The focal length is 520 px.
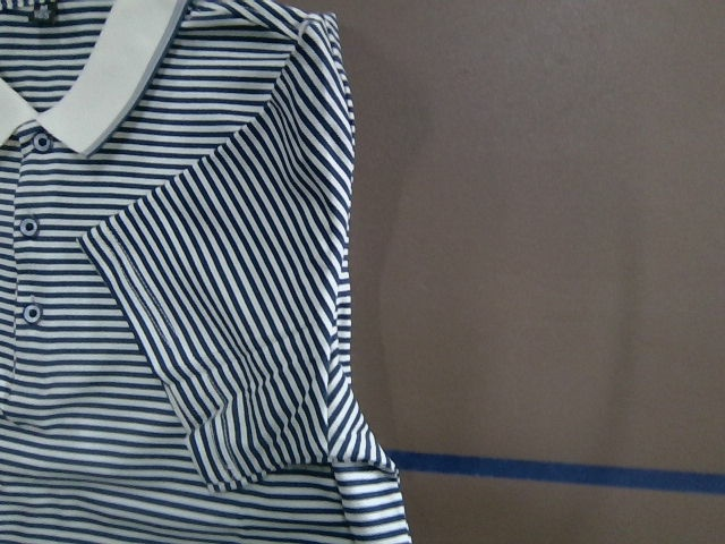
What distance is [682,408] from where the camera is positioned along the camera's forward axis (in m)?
0.247

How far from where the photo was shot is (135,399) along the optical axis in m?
0.288

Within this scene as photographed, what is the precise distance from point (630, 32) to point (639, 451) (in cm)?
20.4

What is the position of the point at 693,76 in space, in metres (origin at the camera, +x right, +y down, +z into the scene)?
(0.159, -0.094, 0.252)

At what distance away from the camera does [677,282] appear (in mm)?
250

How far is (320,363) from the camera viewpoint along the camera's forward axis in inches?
10.03

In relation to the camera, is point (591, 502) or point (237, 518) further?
point (237, 518)

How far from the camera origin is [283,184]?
274 millimetres

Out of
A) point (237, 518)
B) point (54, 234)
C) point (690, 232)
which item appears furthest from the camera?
point (54, 234)

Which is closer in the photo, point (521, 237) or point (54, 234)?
point (521, 237)

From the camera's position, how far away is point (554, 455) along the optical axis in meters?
0.255

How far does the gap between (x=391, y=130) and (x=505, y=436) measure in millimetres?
166

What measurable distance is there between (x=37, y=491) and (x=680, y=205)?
0.372 meters

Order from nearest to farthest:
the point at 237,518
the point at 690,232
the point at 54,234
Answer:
1. the point at 690,232
2. the point at 237,518
3. the point at 54,234

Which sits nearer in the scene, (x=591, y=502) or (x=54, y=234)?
(x=591, y=502)

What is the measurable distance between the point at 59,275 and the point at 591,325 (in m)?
0.287

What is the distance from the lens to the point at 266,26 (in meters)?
0.281

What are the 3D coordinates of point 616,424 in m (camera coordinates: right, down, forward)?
(0.121, 0.074, 0.251)

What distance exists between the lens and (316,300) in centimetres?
25.9

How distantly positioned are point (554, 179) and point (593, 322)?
73mm

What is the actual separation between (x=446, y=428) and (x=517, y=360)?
0.049 metres

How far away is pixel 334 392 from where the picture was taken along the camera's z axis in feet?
0.831

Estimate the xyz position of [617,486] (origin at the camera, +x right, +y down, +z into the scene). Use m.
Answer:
(0.121, 0.103, 0.250)
